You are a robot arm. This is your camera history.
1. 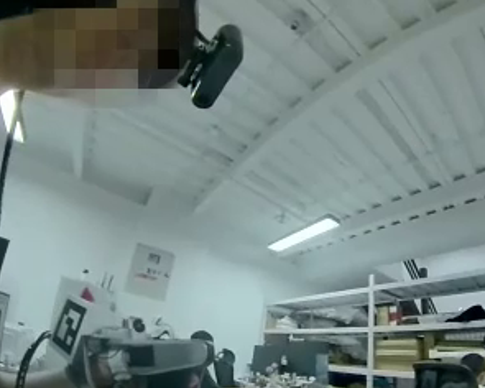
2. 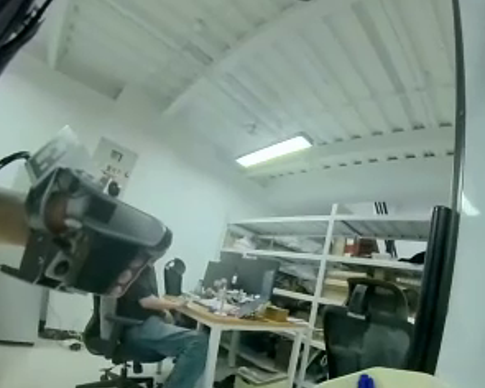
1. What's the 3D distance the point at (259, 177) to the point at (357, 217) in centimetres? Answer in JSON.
{"result_cm": 222}
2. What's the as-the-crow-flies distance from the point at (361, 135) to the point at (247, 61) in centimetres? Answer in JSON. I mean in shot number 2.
{"result_cm": 133}
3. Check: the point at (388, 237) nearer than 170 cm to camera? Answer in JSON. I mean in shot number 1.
{"result": false}
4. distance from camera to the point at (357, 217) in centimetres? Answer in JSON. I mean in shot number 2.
{"result_cm": 200}
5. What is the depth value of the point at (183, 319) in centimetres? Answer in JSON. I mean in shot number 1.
{"result_cm": 272}
